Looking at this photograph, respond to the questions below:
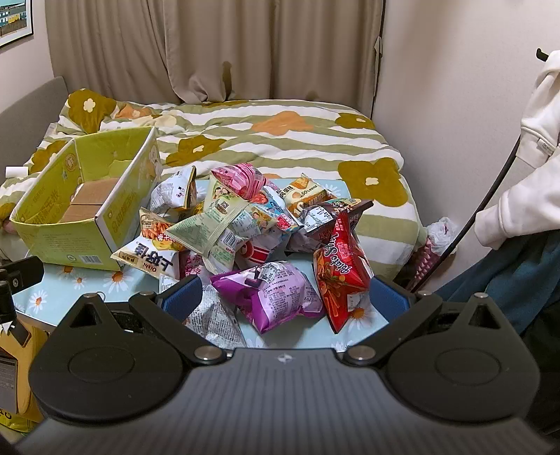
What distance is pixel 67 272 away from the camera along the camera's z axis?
0.36m

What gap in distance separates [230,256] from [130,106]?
4.505 ft

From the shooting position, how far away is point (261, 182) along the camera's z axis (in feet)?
1.67

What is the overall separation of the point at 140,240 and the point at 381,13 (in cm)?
162.4

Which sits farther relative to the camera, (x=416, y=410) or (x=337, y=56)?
(x=337, y=56)

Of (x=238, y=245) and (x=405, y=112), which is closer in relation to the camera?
(x=238, y=245)

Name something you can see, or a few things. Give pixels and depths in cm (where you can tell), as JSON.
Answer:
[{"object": "black cable", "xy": [490, 196]}, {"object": "purple bag", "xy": [277, 294], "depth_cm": 28.4}, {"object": "red bag", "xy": [340, 270], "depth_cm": 29.0}]

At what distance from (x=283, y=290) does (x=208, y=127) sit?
3.618 feet

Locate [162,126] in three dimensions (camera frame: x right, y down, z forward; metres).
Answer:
(-0.602, -0.454, 1.139)

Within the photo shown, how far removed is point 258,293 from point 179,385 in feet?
0.84

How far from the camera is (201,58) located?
49.44 inches

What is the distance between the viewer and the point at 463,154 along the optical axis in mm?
760

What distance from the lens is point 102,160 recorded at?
21.03 inches

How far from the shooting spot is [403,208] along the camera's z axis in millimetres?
795

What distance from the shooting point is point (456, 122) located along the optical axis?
77.3cm

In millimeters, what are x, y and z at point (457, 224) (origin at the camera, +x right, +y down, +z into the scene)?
(652, 26, 823)

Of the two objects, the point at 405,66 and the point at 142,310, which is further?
the point at 405,66

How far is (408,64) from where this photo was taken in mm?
1012
